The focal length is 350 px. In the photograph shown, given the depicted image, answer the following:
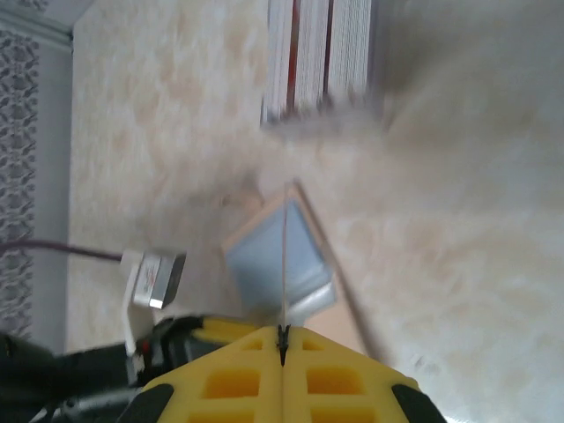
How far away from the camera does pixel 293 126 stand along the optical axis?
24.7 cm

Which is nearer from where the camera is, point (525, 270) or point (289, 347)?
point (289, 347)

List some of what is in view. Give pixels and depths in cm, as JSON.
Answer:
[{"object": "open card holder", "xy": [308, 256], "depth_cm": 27.6}]

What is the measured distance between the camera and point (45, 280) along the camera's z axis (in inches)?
27.87

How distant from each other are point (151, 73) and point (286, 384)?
487 millimetres

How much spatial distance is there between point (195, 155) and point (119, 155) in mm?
198

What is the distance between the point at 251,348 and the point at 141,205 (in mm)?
430

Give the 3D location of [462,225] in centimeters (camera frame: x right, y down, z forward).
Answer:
(10.6, 0.6, 20.4)

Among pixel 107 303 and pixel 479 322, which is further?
pixel 107 303

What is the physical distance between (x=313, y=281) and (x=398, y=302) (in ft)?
0.227

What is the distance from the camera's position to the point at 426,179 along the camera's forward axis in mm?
218

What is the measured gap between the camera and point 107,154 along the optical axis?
1.801 feet

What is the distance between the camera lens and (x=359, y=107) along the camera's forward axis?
19.7cm

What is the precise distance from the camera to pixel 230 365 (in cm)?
7.1

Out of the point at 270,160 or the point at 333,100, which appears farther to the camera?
the point at 270,160

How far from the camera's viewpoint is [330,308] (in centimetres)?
26.2

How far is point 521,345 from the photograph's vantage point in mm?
182

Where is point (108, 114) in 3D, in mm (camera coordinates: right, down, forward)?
(-276, -161, 549)
